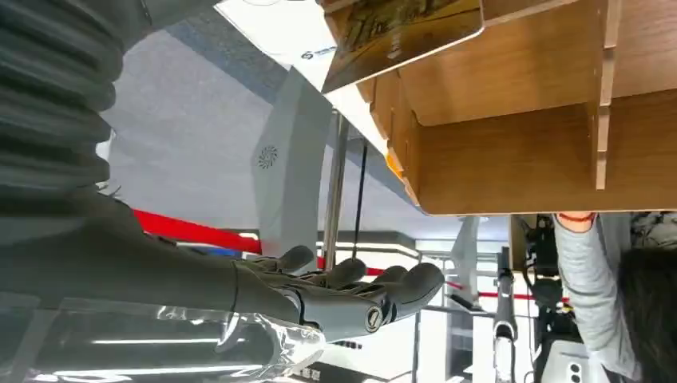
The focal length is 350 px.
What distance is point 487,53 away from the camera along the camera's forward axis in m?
0.183

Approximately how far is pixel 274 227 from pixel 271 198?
0.103m

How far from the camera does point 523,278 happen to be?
1958mm

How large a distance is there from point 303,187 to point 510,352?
1.313 metres

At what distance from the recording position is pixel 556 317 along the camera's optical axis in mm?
1647

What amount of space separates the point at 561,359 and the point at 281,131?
1.540 m

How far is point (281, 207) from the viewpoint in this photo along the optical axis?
1158 mm

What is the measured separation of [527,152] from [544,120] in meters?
0.022

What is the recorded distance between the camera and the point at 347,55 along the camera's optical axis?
12.9 cm

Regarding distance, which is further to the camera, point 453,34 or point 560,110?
point 560,110

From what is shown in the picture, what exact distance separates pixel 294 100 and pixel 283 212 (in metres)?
0.415

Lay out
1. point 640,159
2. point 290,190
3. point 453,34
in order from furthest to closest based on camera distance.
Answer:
point 290,190, point 640,159, point 453,34

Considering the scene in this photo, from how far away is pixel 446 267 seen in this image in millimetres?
6556

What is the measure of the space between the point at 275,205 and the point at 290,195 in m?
0.065

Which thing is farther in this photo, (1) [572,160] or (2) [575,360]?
(2) [575,360]

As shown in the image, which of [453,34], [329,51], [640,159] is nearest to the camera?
[453,34]

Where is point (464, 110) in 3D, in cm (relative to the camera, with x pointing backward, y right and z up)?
(-21.7, 7.9, 5.3)

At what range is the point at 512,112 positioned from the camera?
0.210 metres

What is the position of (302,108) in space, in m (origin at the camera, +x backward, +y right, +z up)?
(-1.257, -0.133, 0.310)

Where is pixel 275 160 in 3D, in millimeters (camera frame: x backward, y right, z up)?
(-1223, -225, 117)

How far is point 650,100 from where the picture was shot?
17.8 cm

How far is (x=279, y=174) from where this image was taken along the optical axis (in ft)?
3.915

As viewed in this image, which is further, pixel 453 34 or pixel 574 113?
pixel 574 113
